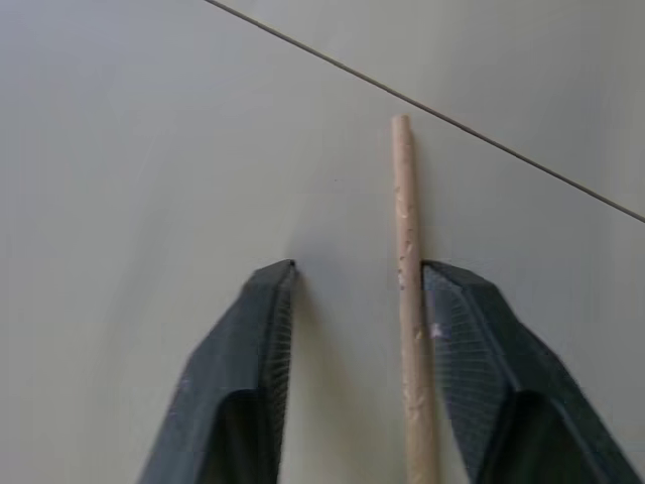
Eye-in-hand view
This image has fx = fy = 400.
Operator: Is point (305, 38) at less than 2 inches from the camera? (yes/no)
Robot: no
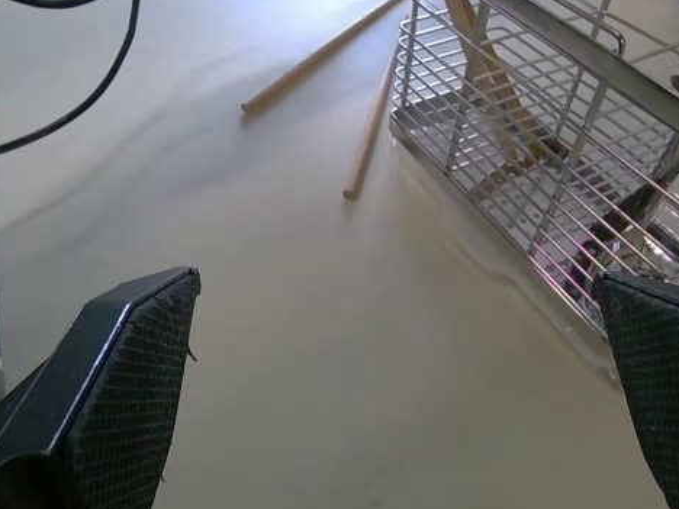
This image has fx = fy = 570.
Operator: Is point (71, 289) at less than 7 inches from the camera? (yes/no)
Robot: no
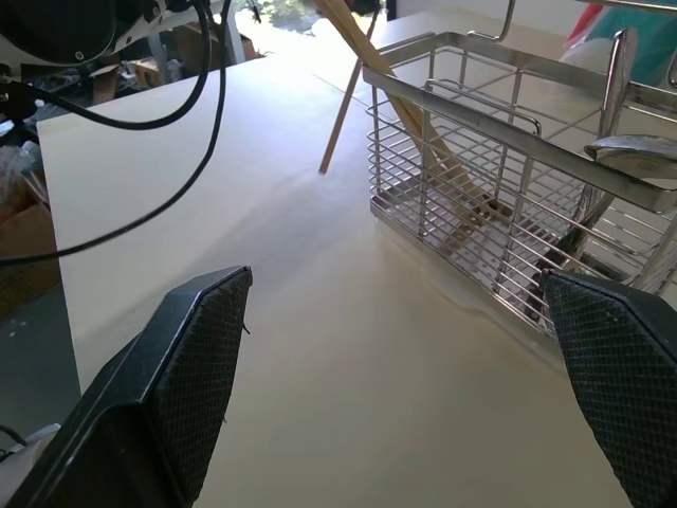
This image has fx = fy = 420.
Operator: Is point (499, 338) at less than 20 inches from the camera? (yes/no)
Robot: yes
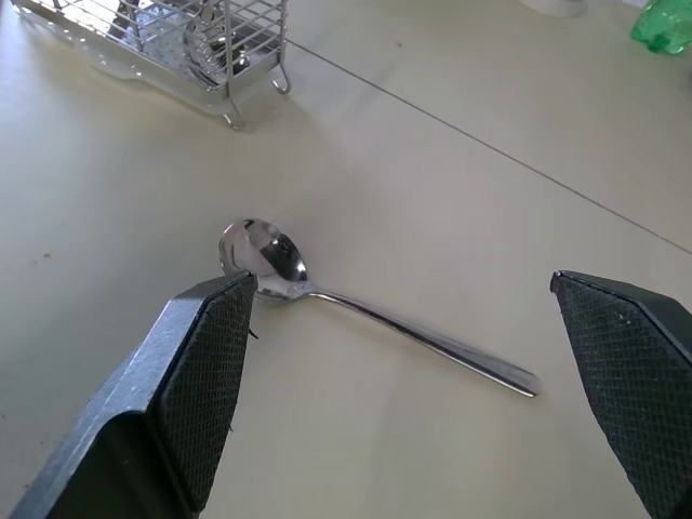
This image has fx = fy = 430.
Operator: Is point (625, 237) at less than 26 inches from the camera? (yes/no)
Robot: yes
